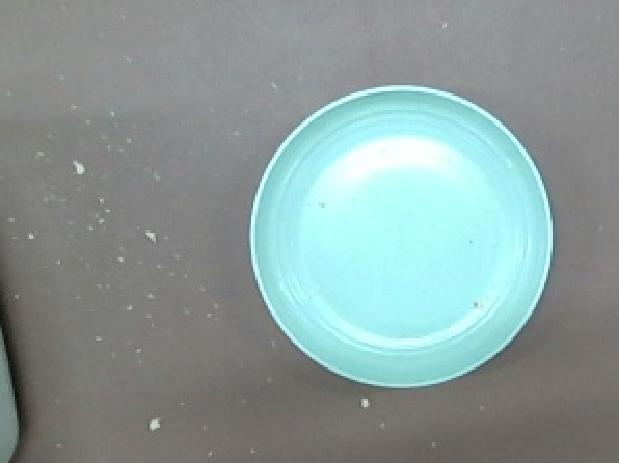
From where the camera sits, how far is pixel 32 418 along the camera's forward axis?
1.924 ft

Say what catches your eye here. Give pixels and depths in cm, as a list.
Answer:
- green plate (404, 235): 54.6 cm

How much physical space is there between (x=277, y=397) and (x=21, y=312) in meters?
0.187

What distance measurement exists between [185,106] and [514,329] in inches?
10.42

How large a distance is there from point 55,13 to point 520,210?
0.331 meters

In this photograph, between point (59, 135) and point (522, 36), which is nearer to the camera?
point (522, 36)

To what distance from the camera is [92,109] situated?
1.855 ft

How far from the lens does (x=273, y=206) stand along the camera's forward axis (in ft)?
1.784

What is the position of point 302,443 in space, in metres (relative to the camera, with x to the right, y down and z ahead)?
(-0.005, 0.152, 0.569)

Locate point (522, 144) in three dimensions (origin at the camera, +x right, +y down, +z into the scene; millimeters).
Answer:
(144, -58, 539)

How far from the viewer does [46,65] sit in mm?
566

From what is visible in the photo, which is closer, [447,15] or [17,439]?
[447,15]

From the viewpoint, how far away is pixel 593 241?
53.8cm

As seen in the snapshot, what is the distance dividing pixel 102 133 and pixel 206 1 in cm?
11.2

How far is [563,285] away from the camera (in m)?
0.543

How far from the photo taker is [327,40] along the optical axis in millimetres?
547

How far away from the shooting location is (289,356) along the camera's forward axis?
0.565m
